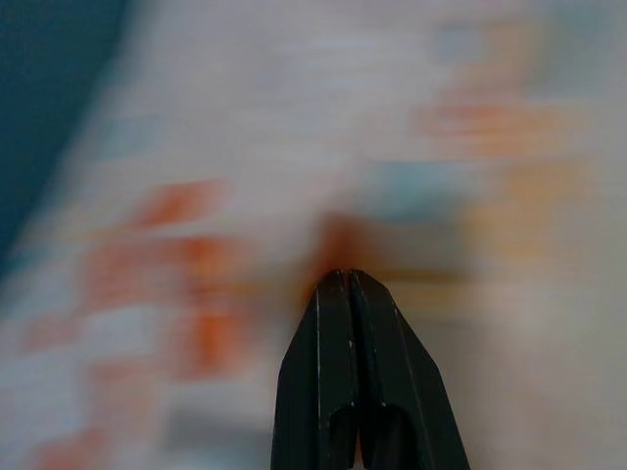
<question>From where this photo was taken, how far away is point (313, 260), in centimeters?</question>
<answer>That's 10.8 cm.</answer>
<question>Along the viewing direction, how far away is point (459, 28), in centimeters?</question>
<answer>I'd say 12.6 cm.</answer>
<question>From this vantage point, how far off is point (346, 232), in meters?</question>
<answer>It's 0.111 m away.</answer>
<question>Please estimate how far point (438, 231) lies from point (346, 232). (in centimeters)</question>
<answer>About 2.6 cm apart.</answer>
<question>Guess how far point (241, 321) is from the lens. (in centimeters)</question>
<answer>It's about 10.9 cm away.</answer>
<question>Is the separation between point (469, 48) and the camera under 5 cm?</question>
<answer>No</answer>
